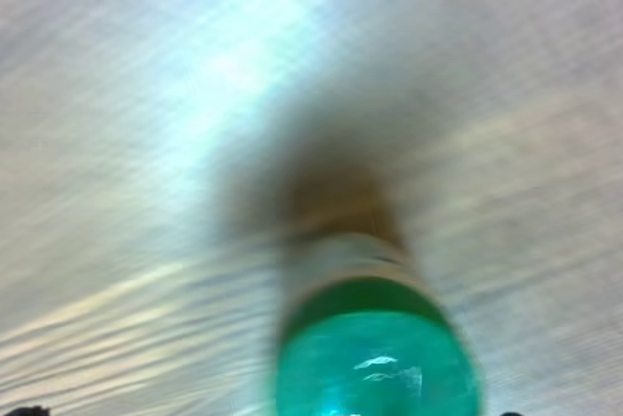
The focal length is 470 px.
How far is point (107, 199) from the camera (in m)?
0.216
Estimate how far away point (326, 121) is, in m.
0.198
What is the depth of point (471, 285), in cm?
21.6
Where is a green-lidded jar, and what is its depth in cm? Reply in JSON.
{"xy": [378, 399], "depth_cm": 14.0}
